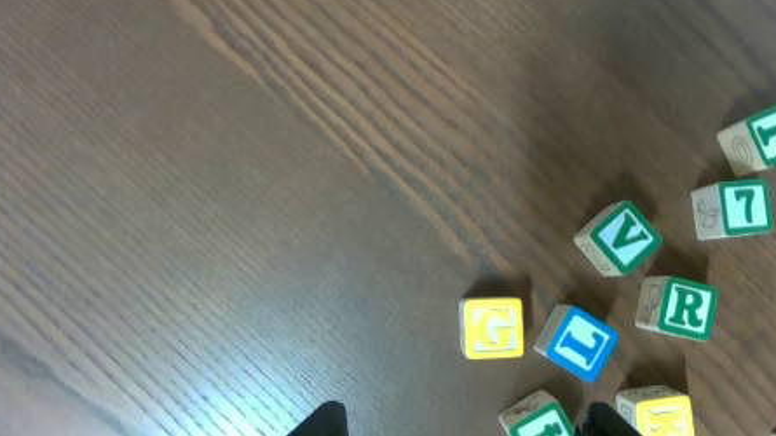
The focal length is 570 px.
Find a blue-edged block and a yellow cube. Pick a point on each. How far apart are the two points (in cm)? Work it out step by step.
Blue-edged block: at (578, 340), depth ~ 29.4 cm
Yellow cube: at (492, 323), depth ~ 29.1 cm
Difference in the image plane ~ 4.6 cm
Depth difference = 29.4 - 29.1 = 0.3 cm
Distance = sqrt(difference in the image plane**2 + depth difference**2) = sqrt(4.6**2 + 0.3**2) = 4.6 cm
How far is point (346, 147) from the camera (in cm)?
32.2
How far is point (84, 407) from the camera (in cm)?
29.8
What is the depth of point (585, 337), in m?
0.295
